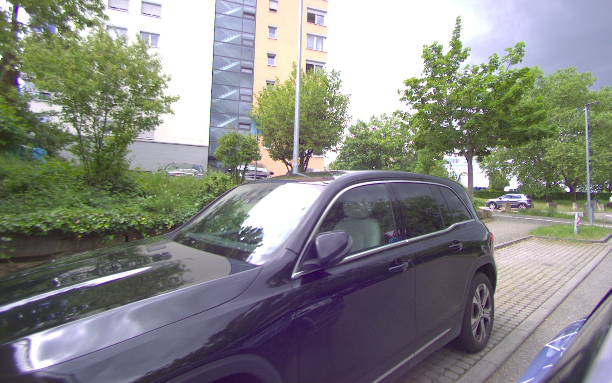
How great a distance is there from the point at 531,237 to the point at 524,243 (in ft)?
4.81

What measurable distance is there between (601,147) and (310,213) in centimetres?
4705

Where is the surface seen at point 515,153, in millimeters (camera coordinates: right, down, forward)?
(28799, -4385, 42650)

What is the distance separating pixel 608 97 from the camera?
38.8m

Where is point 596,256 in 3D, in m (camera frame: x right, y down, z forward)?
(6.72, 1.49, 7.21)

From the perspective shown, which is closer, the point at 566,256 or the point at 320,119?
the point at 566,256

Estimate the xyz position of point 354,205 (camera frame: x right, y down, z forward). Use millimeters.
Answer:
(427, 139, 2573)

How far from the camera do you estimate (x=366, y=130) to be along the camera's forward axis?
62.7m

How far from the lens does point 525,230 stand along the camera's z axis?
11.4m

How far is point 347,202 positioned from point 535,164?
5697 centimetres

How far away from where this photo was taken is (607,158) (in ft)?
113

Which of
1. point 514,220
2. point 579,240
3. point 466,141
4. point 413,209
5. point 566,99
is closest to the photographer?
point 413,209

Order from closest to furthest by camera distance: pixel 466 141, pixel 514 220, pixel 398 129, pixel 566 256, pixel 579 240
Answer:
pixel 566 256 < pixel 579 240 < pixel 514 220 < pixel 466 141 < pixel 398 129

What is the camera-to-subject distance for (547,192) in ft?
137

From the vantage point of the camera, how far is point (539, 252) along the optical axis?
7591 mm

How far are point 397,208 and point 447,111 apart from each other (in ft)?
47.5

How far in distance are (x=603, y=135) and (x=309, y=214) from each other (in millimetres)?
47038

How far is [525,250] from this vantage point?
785cm

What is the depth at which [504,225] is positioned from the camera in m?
12.9

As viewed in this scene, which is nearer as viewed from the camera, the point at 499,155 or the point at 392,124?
the point at 499,155

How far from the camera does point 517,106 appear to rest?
52.7 feet

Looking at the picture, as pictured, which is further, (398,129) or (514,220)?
(398,129)

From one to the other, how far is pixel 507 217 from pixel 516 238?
738 centimetres
